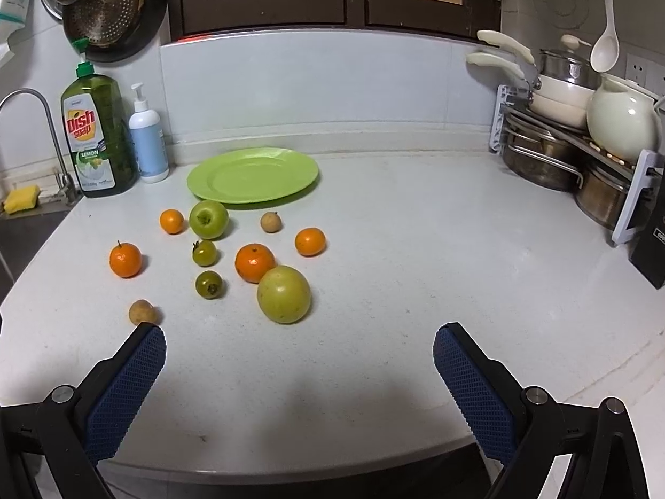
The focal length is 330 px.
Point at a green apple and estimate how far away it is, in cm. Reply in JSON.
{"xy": [208, 220], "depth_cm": 39.7}
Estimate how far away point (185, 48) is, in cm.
53.3
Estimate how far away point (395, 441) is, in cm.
19.5
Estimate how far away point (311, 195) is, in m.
0.511
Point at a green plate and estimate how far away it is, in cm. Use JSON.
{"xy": [252, 177], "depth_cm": 56.3}
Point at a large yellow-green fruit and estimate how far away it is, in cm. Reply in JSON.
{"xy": [283, 293], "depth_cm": 28.1}
